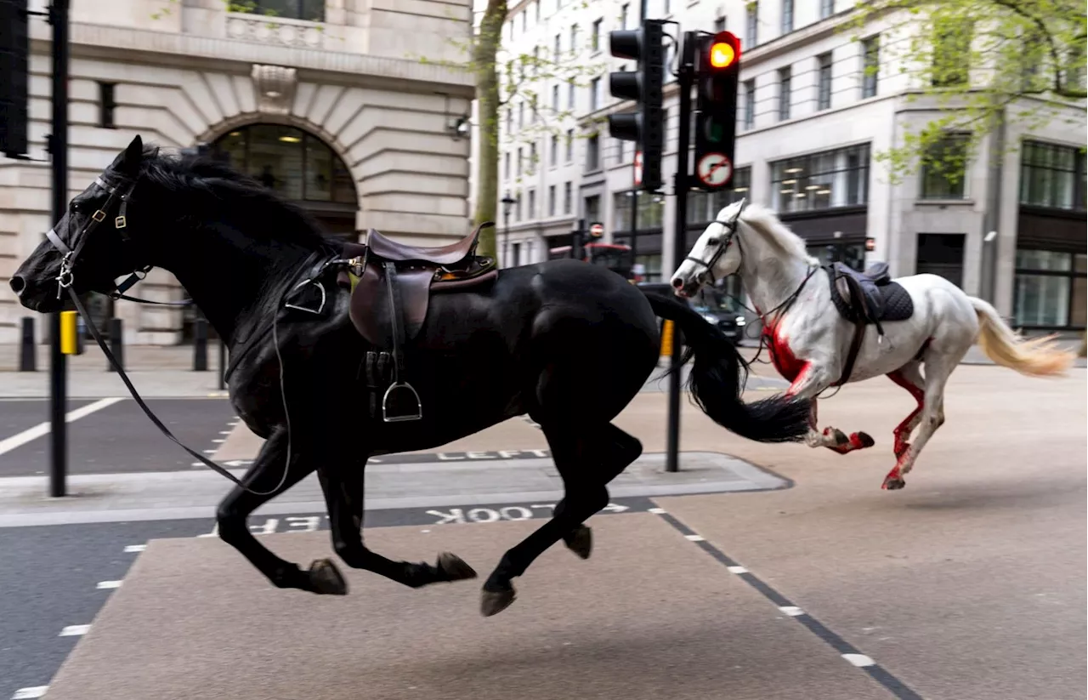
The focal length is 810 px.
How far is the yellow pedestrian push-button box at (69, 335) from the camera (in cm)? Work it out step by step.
Opposite edges: (68, 310), (69, 354)
Physical size ≈ 35.1 cm
Apparent size = sqrt((69 - 68)^2 + (354 - 310)^2) = 44 px
Distance from the camera = focal length * physical size / apparent size = 810 * 35.1 / 44 = 646.2 cm
